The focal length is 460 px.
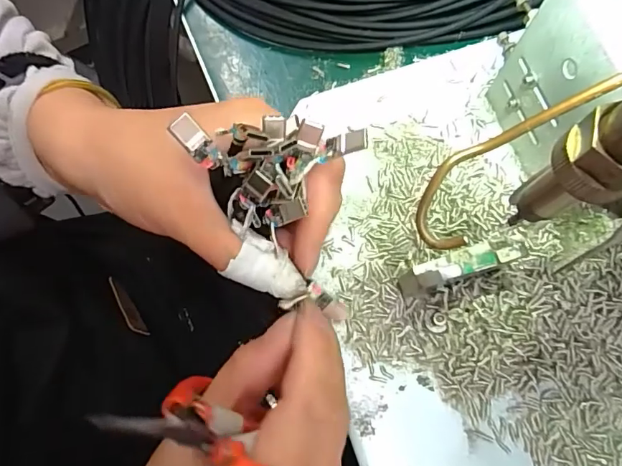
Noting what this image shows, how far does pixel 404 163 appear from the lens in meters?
0.252

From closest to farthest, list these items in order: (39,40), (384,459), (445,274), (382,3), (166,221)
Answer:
(166,221)
(445,274)
(384,459)
(39,40)
(382,3)

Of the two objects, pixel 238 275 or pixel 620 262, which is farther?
pixel 620 262

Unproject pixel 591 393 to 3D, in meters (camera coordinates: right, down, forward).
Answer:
(0.132, 0.076, 0.220)

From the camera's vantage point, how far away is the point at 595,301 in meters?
0.227

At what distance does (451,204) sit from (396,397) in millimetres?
102

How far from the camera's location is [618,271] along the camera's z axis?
0.762 feet

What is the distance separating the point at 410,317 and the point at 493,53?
162 millimetres

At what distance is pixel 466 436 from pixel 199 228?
0.515ft

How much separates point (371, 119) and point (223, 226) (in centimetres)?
12.7

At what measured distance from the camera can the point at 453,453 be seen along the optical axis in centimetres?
21.5

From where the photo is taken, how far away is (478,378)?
22.0 centimetres

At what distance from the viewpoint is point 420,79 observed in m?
0.265

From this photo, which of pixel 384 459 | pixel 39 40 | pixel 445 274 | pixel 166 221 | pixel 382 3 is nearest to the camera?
pixel 166 221

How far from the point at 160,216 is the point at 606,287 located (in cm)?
21.2

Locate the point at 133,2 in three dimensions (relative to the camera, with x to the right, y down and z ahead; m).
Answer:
(-0.122, -0.158, 0.314)

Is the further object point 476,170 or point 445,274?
point 476,170

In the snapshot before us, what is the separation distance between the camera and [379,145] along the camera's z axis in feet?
0.836

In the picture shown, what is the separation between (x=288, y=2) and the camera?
283 mm

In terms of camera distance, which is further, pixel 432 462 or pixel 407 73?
pixel 407 73

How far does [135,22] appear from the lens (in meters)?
0.320

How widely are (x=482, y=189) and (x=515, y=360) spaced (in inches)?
3.46

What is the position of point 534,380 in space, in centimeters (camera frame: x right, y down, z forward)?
(10.5, 7.0, 22.0)
